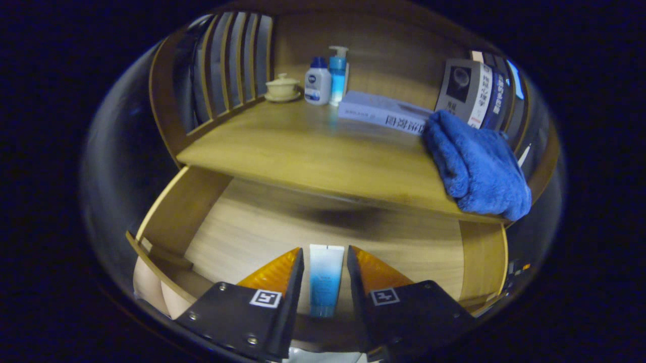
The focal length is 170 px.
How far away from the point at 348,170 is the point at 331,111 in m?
0.200

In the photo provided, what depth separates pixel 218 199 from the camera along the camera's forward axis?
0.257 metres

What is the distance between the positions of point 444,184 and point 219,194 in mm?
353

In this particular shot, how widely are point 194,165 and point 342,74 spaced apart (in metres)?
0.338

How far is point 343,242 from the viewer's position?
227 mm

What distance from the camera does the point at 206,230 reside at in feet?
0.698

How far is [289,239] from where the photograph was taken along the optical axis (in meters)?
0.225

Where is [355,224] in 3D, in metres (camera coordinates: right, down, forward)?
(0.044, 0.065, 0.250)

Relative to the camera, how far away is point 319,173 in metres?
0.162

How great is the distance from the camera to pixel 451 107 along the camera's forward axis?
9.44 inches

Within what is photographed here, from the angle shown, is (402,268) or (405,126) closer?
(402,268)

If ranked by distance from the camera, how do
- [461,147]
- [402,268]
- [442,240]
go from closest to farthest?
[461,147] → [402,268] → [442,240]

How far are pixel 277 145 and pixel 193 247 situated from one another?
23.4 centimetres

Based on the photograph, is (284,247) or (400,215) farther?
(400,215)

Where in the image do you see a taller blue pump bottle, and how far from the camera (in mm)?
[338, 75], 270 mm

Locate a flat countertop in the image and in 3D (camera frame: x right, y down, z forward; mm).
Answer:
(303, 151), at (-28, -50, 187)

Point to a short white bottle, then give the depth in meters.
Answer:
(318, 83), 0.272 meters

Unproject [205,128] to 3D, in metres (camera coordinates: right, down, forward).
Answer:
(-0.216, -0.122, 0.216)

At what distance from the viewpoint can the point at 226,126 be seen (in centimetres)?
23.7

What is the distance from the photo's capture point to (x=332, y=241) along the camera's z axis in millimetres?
227
